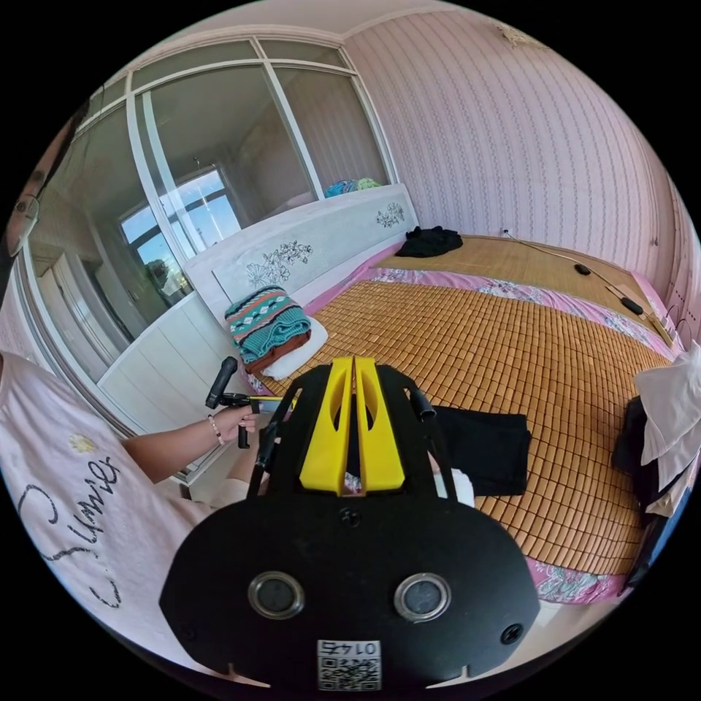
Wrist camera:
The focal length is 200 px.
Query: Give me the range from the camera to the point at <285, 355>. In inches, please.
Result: approx. 35.4 in
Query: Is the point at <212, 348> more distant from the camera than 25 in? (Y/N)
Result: Y
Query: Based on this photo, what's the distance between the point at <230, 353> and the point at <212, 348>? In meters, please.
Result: approx. 0.145 m
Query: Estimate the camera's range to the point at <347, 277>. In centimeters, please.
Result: approx. 163.9 cm
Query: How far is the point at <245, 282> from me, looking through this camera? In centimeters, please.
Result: approx. 119.1 cm
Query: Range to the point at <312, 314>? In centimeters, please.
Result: approx. 135.1 cm
